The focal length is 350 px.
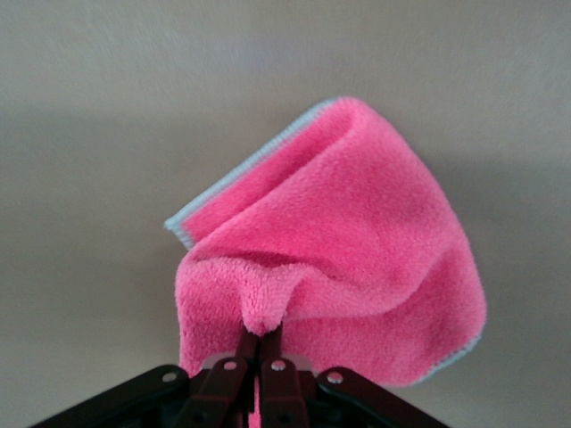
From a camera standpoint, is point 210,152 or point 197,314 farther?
point 210,152

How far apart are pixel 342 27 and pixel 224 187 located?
0.303 ft

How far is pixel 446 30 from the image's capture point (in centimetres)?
15.1

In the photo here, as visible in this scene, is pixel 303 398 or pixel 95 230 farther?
pixel 95 230

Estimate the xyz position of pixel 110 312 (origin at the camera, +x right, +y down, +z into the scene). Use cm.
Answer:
(-10.6, 5.8, 20.4)

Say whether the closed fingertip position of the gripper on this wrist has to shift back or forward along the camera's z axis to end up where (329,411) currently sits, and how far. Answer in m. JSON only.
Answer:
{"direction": "back", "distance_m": 0.059}

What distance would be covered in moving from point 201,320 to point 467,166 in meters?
0.145

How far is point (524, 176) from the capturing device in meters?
0.168

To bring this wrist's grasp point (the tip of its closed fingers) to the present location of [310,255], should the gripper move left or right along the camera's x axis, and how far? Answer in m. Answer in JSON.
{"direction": "right", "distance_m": 0.022}

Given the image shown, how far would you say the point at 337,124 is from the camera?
15.8cm

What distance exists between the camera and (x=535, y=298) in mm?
186

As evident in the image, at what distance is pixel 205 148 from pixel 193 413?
0.395 ft

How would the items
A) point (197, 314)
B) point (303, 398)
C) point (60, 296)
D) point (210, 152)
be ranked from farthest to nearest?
point (60, 296), point (210, 152), point (197, 314), point (303, 398)

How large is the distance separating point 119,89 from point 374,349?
179 mm

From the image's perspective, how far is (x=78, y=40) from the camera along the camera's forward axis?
0.527 feet

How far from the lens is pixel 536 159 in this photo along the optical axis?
165 millimetres

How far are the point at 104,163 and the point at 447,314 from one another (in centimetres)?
18.8

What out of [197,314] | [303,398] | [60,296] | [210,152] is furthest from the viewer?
[60,296]

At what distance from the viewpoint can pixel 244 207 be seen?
173 millimetres

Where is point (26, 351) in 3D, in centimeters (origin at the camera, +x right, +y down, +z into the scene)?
(-16.5, 8.6, 21.7)

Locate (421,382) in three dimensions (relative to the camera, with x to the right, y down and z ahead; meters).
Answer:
(0.081, 0.101, 0.207)

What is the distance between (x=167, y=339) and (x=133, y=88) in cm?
14.2

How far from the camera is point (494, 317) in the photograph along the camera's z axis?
19.1 cm

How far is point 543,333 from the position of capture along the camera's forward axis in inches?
7.57

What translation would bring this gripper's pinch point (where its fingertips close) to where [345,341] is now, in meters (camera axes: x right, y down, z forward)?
(0.039, 0.002, 0.004)

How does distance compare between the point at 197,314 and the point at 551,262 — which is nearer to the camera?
the point at 197,314

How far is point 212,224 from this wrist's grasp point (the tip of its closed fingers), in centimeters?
6.4
